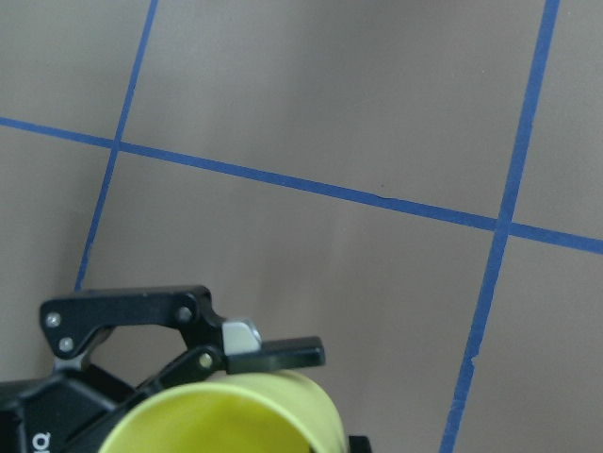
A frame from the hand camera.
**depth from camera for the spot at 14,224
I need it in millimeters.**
In this image, the depth of the spot at 14,224 is roughly 519 millimetres.

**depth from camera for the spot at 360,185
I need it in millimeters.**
In this image, the depth of the spot at 360,185 is roughly 375 millimetres.

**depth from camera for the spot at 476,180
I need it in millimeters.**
In this image, the depth of the spot at 476,180 is roughly 342 millimetres.

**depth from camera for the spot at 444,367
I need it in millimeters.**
In this image, the depth of the spot at 444,367 is roughly 336 millimetres.

